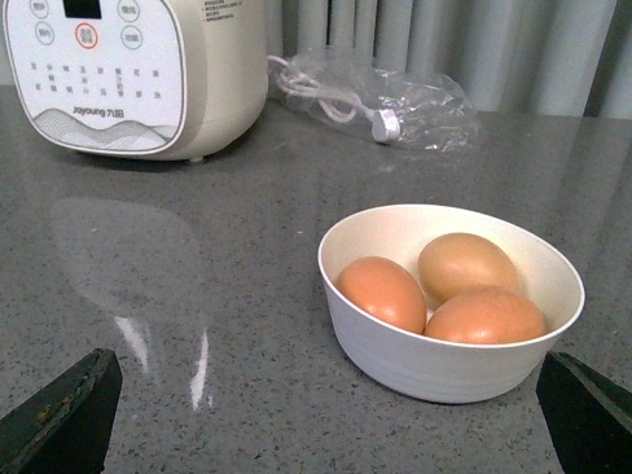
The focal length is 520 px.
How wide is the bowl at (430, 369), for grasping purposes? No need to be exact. Roughly 106 mm
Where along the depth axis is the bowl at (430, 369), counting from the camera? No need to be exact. Roughly 207 mm
